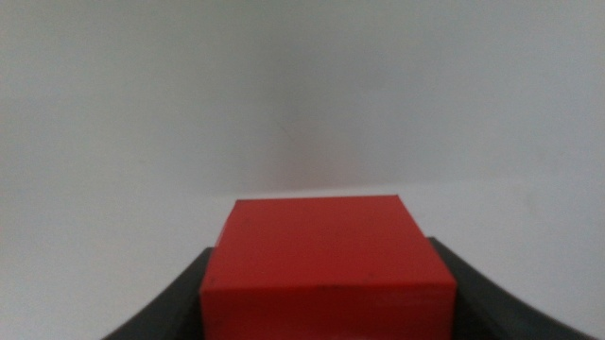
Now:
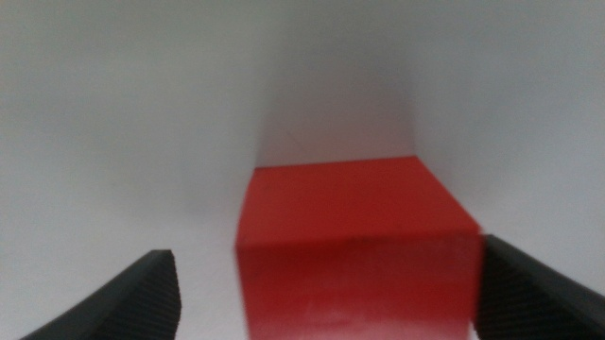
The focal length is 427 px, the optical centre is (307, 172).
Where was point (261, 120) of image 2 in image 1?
[262, 111]
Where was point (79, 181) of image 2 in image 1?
[114, 159]
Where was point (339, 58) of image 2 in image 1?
[324, 63]
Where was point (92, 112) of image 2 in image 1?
[128, 102]
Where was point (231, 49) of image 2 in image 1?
[240, 55]
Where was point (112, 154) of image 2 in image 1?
[142, 136]
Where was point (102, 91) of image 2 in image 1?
[137, 85]
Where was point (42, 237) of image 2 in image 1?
[78, 206]
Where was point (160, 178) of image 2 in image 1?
[179, 157]
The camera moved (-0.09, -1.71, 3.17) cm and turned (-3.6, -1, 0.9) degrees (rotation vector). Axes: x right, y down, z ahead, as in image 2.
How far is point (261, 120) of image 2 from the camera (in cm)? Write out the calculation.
Same point in image 1: (262, 111)
Lens distortion: small
Without the rotation = (262, 111) rotated by (3.6, 1, -0.9) degrees = (268, 84)
Disparity in y = 84 − 120 = -36 px
Pixels from centre = 84 − 172 = -88 px
Depth = (focal length × move down − pixels from centre × move ahead) ÷ disparity = (427 × (-1.71) − (-88) × 3.17) ÷ (-36) = (-730.17 − (-278.96)) ÷ (-36) = -451.21 ÷ (-36) = 12.5 cm
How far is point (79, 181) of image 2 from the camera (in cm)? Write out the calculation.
Same point in image 1: (114, 159)
Lens distortion: small
Without the rotation = (114, 159) rotated by (3.6, 1, -0.9) degrees = (122, 135)
Disparity in y = 135 − 181 = -46 px
Pixels from centre = 135 − 172 = -37 px
Depth = (focal length × move down − pixels from centre × move ahead) ÷ disparity = (427 × (-1.71) − (-37) × 3.17) ÷ (-46) = (-730.17 − (-117.29)) ÷ (-46) = -612.88 ÷ (-46) = 13.3 cm
